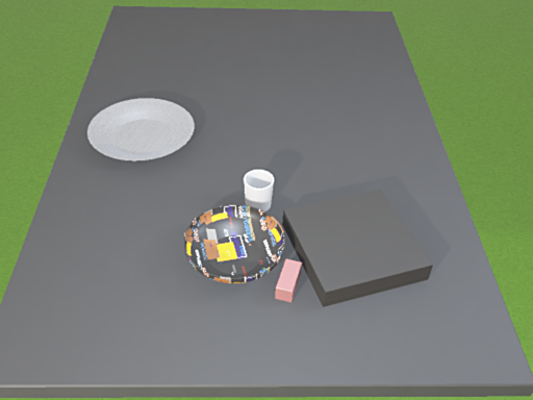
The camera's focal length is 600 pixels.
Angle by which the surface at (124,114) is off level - 28 degrees
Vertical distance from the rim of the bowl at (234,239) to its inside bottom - 3.3 centimetres
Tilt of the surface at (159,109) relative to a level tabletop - 29 degrees
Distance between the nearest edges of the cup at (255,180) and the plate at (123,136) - 15.8 centimetres
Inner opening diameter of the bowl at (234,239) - 14.7 centimetres
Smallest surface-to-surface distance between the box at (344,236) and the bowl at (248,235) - 1.7 centimetres
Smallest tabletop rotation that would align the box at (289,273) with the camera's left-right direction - 74 degrees
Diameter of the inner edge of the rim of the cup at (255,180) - 4.4 centimetres
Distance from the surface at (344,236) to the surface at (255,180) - 18.4 centimetres
